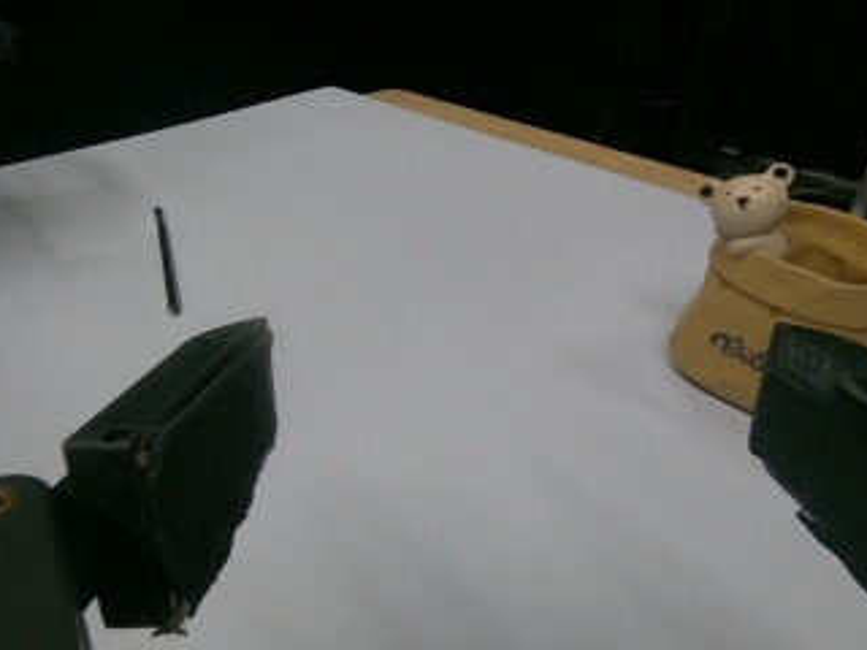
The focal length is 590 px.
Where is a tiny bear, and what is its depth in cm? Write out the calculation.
Position in the image: (749, 199)
Edge pixels: (746, 177), (746, 253)
Size in the image = 253 - 177 = 76 px
Real size: about 3.0 cm
Distance from the camera = focal length * real size / size in the image = 590 * 3.0 / 76 = 23.3 cm
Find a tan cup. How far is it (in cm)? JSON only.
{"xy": [854, 304], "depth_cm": 22.1}
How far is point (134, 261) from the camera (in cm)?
38.6
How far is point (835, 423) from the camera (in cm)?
7.2
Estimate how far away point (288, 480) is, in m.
0.243
